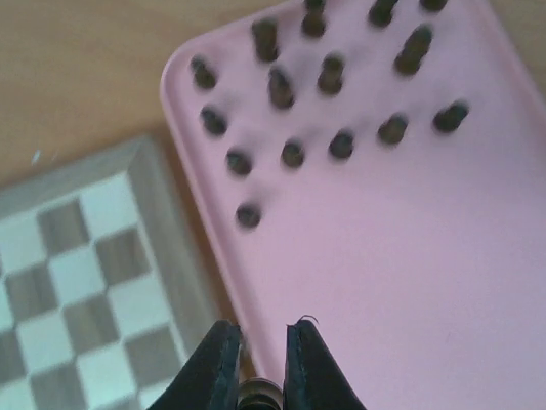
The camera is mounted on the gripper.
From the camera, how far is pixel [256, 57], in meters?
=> 0.276
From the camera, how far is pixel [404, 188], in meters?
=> 0.258
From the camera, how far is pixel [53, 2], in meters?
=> 0.298
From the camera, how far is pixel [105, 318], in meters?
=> 0.233
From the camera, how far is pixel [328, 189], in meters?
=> 0.260
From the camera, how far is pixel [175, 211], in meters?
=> 0.242
